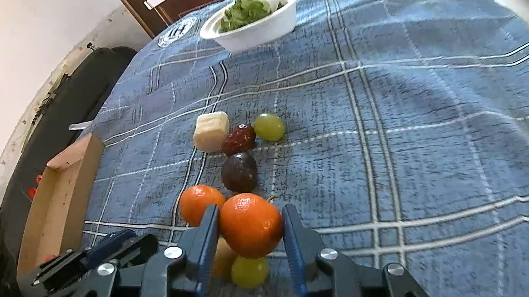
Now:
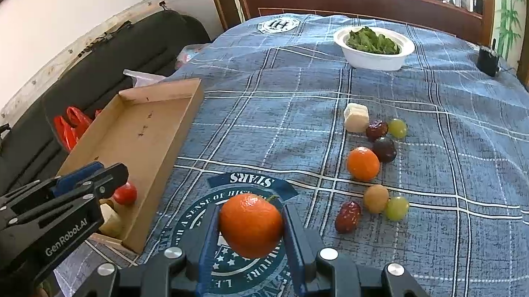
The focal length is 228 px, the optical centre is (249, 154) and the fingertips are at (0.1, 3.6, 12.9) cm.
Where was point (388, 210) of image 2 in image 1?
[232, 277]
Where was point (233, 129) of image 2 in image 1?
[116, 181]
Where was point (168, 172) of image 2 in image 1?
[78, 239]
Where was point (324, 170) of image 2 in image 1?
[175, 219]
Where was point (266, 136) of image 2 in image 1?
[135, 183]
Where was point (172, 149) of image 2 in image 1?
[72, 219]
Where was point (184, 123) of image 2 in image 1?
[79, 188]
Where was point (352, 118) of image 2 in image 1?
[198, 138]
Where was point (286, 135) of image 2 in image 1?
[150, 178]
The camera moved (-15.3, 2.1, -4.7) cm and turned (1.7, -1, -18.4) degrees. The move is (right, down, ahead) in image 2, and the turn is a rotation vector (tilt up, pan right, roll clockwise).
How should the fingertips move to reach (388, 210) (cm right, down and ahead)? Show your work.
In image 1: (232, 277)
Lens distortion: too large to triangulate
Depth by eye ≈ 16.8 cm
Right of the camera ≈ 12.2 cm
Down from the camera ≈ 4.9 cm
Offset = (right, down, depth) − fingertips = (12.2, 4.9, 16.8) − (0.1, 3.6, 12.9) = (12.1, 1.3, 3.9) cm
If I closed now, would that point be between the fingertips? no
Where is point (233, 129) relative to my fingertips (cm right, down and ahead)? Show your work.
In image 1: (116, 181)
Lens distortion: too large to triangulate
Depth by eye ≈ 31.2 cm
Right of the camera = (x − centre x) × depth ÷ focal length = (233 − 249) × 31.2 ÷ 228 = -2.2 cm
Down from the camera = (y − centre y) × depth ÷ focal length = (129 − 154) × 31.2 ÷ 228 = -3.4 cm
Offset = (right, down, depth) − fingertips = (-2.2, -3.4, 31.2) − (0.1, 3.6, 12.9) = (-2.3, -7.0, 18.3) cm
If I closed now, would that point be between the fingertips? no
